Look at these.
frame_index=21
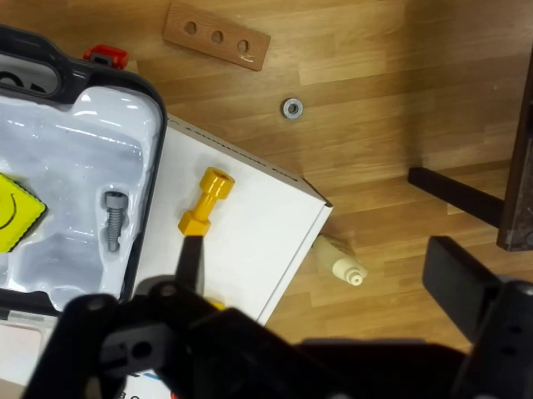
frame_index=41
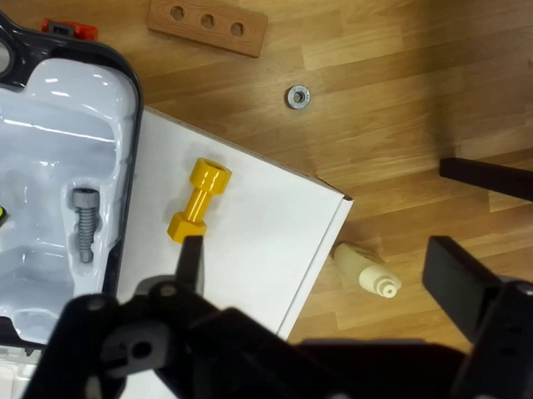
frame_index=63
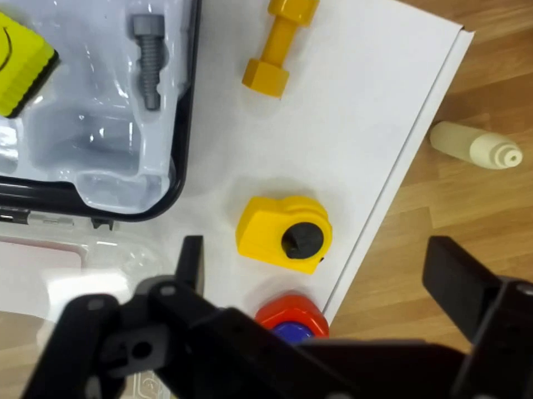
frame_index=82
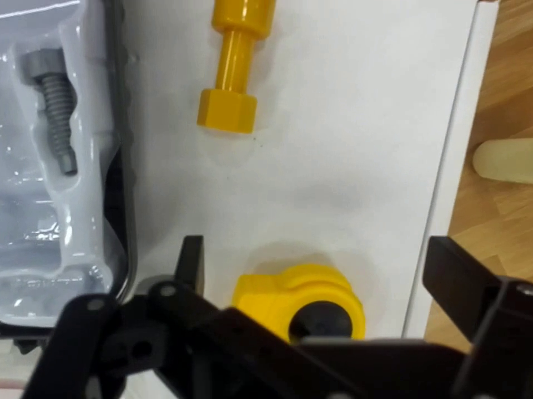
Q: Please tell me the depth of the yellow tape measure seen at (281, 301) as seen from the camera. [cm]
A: roughly 18.9 cm
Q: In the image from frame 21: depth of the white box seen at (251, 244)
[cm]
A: roughly 42.0 cm
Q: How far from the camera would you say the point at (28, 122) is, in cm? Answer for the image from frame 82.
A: roughly 16.8 cm
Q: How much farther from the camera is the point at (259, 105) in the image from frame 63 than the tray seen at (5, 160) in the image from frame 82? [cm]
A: 8.9 cm
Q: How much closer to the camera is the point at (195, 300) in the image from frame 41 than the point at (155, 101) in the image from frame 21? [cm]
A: 20.7 cm
